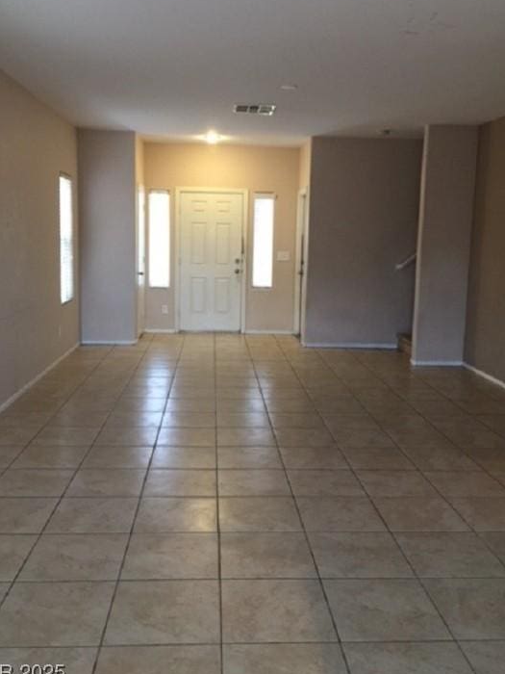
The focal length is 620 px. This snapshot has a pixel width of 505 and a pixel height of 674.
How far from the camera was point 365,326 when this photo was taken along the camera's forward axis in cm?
758

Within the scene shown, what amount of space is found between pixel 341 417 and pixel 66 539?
2.48m

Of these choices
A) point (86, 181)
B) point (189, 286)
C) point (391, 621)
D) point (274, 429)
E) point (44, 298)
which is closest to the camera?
point (391, 621)

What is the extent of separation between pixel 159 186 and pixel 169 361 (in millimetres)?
2714

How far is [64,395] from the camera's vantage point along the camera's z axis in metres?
5.11

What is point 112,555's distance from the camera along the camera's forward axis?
260 cm

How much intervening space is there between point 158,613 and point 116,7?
2.86 metres

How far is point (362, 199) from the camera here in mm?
7332

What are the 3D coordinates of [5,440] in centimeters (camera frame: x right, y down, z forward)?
(-159, 67, 397)

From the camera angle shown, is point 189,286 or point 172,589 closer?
point 172,589

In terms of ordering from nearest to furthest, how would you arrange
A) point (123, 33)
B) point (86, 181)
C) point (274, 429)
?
point (123, 33) → point (274, 429) → point (86, 181)

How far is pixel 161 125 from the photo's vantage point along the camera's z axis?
21.3 feet

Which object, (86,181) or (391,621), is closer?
(391,621)

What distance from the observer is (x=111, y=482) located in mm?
3348

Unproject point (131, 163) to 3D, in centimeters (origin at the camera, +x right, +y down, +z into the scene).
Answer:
(-141, -202, 710)

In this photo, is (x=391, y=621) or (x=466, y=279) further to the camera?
(x=466, y=279)

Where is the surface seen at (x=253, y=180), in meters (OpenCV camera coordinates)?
(0.01, -2.07, 8.12)

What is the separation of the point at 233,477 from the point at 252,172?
5.50 m

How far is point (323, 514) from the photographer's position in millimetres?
3038

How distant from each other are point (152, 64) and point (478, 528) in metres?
3.47

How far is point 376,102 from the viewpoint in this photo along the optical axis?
5.26 metres

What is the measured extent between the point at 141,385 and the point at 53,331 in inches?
48.6

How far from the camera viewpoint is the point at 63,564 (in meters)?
2.51
